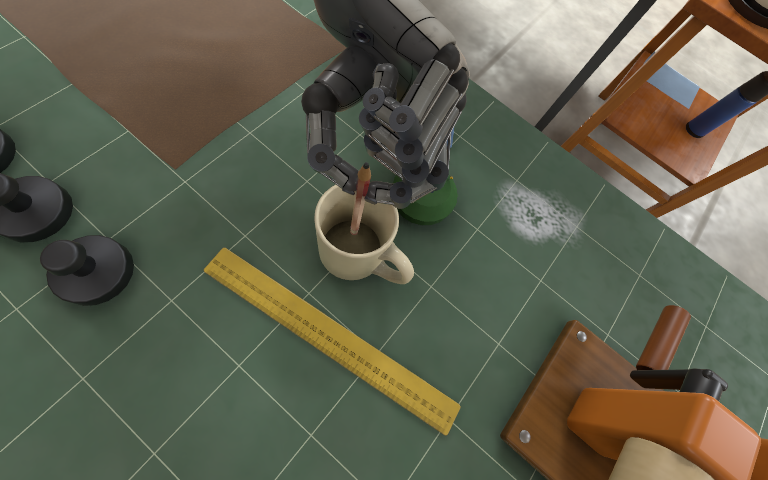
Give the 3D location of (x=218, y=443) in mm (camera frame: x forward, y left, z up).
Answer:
(342, 157, -193)

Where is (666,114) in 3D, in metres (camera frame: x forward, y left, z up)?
(1.406, -1.099, 0.488)

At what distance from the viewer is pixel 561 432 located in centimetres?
37.3

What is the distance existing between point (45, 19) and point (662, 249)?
0.88m

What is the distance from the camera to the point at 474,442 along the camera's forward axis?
37.4cm

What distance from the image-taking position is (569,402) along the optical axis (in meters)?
0.39

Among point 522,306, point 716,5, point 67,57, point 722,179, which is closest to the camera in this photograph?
point 522,306

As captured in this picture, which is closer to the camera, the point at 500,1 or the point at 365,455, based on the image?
the point at 365,455

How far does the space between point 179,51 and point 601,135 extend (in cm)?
178.9

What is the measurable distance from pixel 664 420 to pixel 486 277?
0.21 meters

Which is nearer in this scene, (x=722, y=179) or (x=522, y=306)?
(x=522, y=306)

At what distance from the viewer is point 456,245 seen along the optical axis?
1.476 feet

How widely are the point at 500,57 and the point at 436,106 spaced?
1873 millimetres

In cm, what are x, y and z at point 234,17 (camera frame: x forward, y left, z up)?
(52.5, 21.7, 32.3)

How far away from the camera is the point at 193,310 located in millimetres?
380

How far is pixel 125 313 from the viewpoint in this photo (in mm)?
369

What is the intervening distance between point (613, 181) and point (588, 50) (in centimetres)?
78.5

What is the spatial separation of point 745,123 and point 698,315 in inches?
84.62

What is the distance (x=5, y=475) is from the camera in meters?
0.31

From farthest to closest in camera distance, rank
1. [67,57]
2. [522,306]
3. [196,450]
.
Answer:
[67,57], [522,306], [196,450]

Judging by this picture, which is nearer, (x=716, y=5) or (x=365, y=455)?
(x=365, y=455)

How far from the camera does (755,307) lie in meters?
0.48

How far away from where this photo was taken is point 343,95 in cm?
21.9
